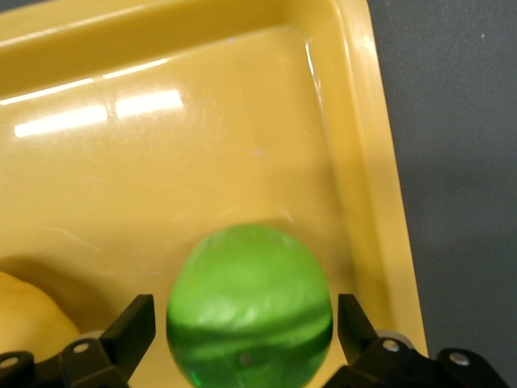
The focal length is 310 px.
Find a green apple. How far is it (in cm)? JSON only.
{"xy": [250, 308], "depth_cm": 12.0}
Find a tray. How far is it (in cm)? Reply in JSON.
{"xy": [161, 179], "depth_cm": 17.2}
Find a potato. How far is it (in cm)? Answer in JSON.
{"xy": [24, 311], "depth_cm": 14.2}
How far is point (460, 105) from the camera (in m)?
0.168
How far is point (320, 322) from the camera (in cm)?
12.9
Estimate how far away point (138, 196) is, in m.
0.173
